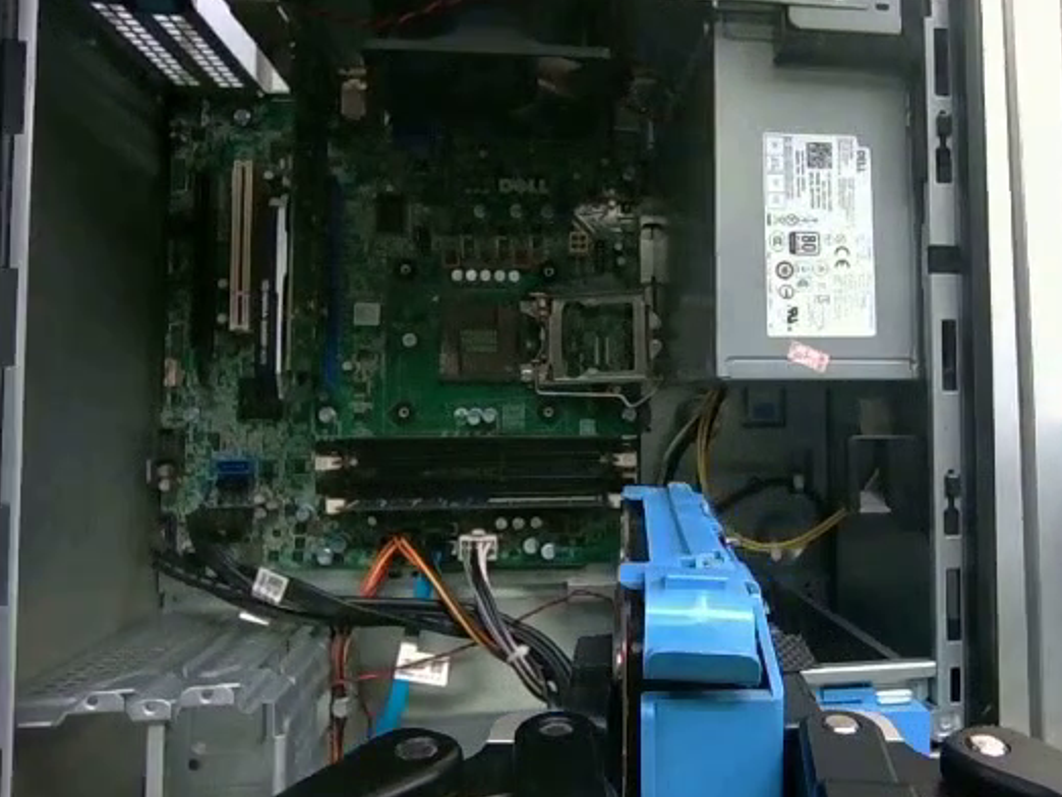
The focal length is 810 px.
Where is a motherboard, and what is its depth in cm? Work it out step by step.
Position in the image: (414, 318)
Edges: (167, 327), (656, 353)
Size in the image = sqrt((656 - 167)^2 + (353 - 327)^2) = 490 px
Actual size ≈ 24.7 cm
Depth = focal length * actual size / size in the image = 810 * 24.7 / 490 = 40.8 cm
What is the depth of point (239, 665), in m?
0.311
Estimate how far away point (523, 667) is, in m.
0.363
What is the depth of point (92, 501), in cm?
33.7
